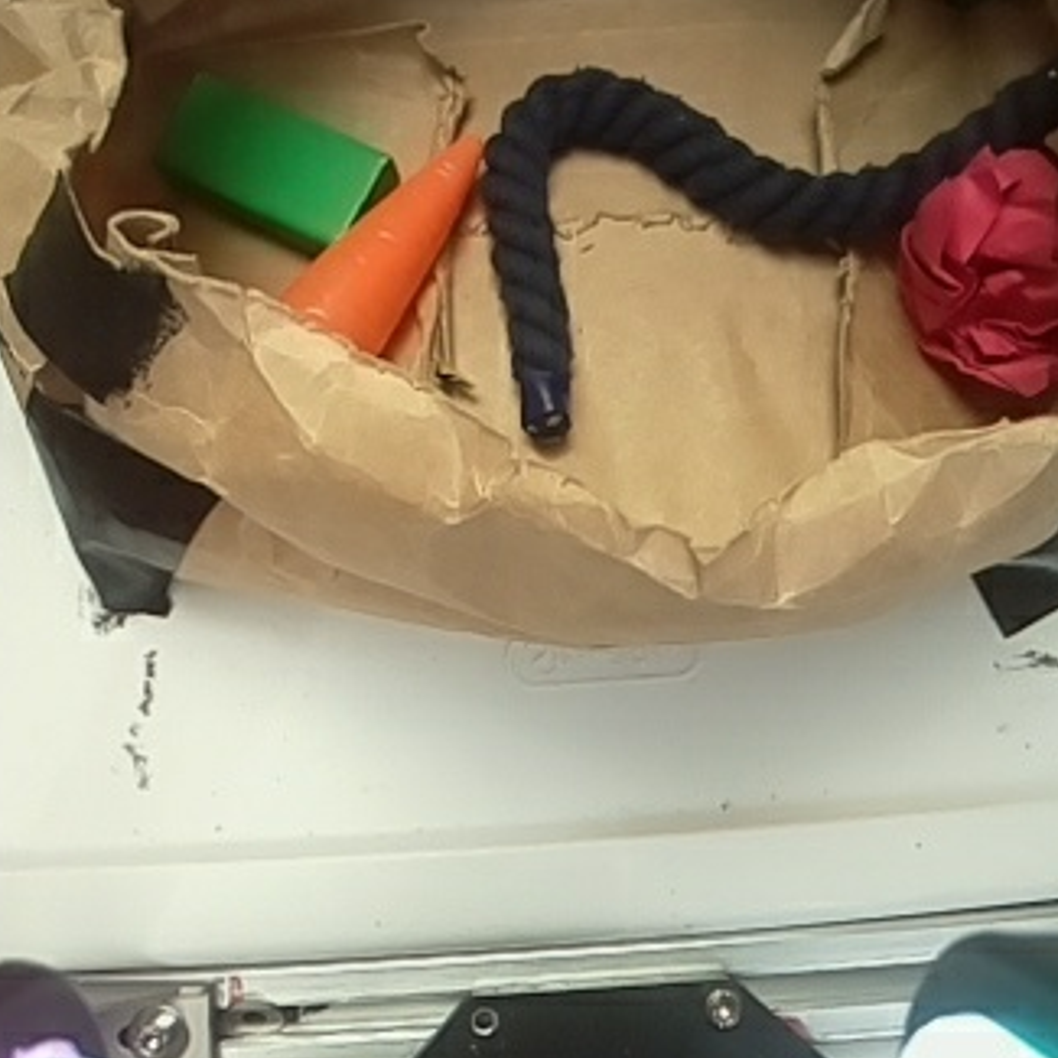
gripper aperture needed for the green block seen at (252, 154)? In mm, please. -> 32 mm
